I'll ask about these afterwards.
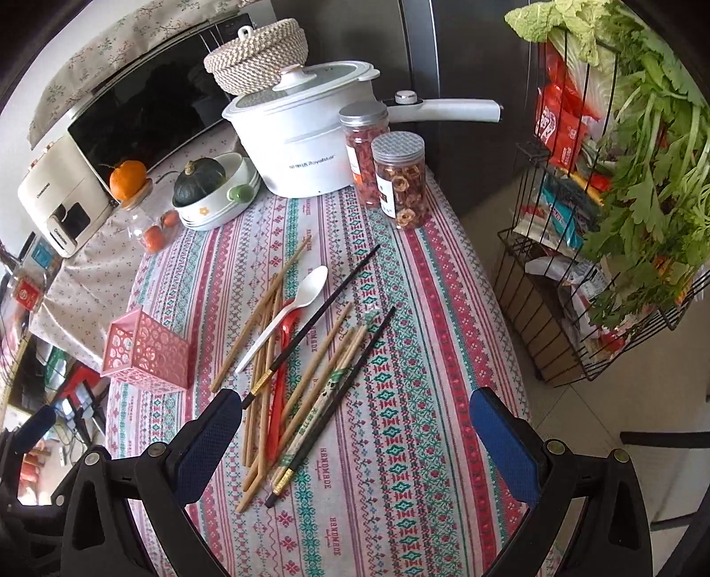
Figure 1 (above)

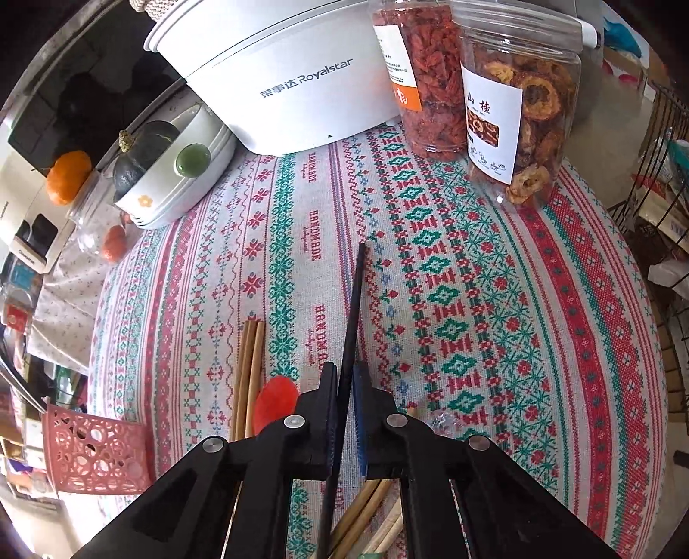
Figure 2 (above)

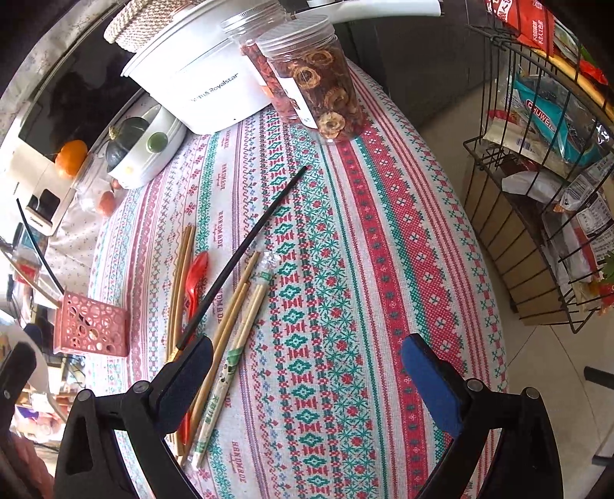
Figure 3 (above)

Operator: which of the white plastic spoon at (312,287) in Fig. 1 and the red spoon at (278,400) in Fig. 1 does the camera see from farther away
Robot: My answer is the white plastic spoon.
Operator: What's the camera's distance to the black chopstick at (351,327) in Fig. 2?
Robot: Around 0.132 metres.
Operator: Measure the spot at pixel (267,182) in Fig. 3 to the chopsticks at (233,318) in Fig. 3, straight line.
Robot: 0.127 metres or so.
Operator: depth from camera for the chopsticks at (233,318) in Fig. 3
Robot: Roughly 0.176 metres from the viewpoint.
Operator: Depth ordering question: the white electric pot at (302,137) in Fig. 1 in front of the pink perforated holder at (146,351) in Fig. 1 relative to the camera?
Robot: No
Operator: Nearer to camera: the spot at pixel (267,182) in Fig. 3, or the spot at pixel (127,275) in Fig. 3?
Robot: The spot at pixel (267,182) in Fig. 3 is nearer the lens.
